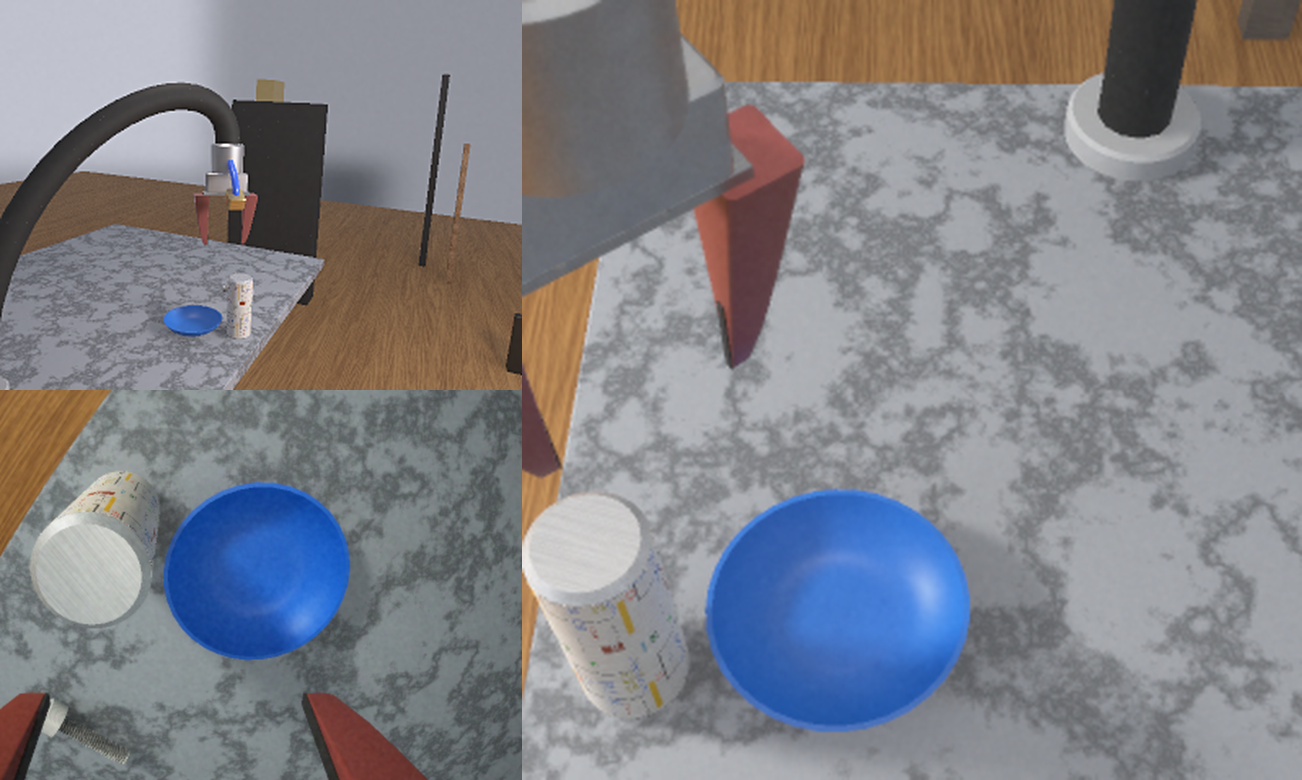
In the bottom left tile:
(1) Of the two, the can seen at 98,552 and the bowl seen at 256,570, which one is farther back? Reply in plain English.
Solution: Of the can seen at 98,552 and the bowl seen at 256,570, the one farther from the camera is the bowl.
(2) What's the depth of point 424,394 in this frame? In centimetres, please. A rough figure will do. Reply in plain English.
Solution: Relative to the camera, point 424,394 sits at a depth of 31 centimetres.
(3) From this vantage point, how far off is the bolt seen at 81,734? In centimetres, please. A rough figure will do. Reply in plain English.
Solution: The bolt seen at 81,734 appears at a camera distance of 34 centimetres.
